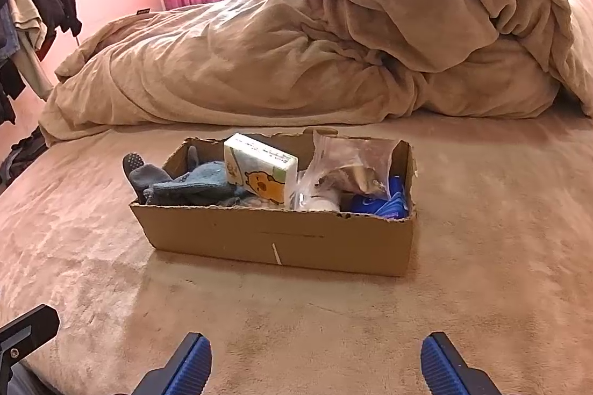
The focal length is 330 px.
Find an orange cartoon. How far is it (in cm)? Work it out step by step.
Location: (262, 169)
Edge pixels: (223, 153), (296, 185)
Size in the image = sqrt((296 - 223)^2 + (185 - 153)^2) = 80 px
True size: about 6.9 cm
Distance = focal length * true size / size in the image = 330 * 6.9 / 80 = 28.5 cm
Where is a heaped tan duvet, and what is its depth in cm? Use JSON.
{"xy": [348, 40], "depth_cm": 45.7}
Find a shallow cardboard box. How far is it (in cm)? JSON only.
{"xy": [278, 239], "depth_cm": 26.8}
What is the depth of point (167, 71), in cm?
50.1
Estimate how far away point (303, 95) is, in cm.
47.4
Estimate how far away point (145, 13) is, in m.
0.725
